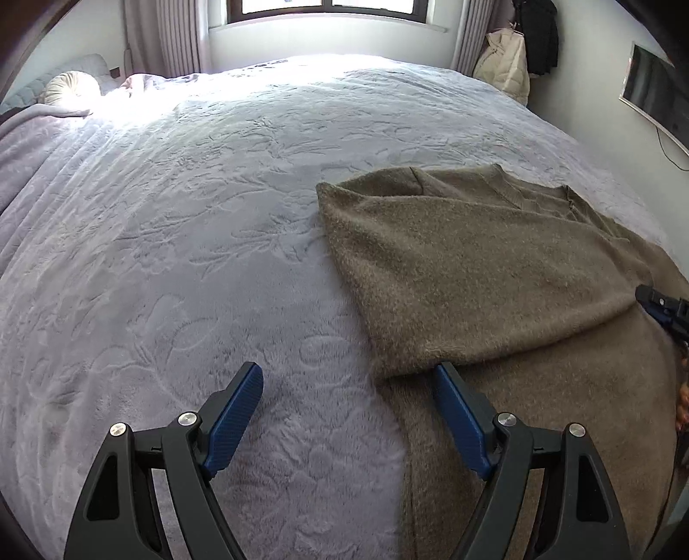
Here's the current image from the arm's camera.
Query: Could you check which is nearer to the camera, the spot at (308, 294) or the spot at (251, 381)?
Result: The spot at (251, 381).
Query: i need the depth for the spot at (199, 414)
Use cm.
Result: 7.2 centimeters.
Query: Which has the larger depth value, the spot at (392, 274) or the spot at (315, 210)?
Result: The spot at (315, 210).
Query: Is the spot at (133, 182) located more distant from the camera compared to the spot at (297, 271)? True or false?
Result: True.
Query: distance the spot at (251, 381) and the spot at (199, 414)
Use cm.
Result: 3.2 centimeters.
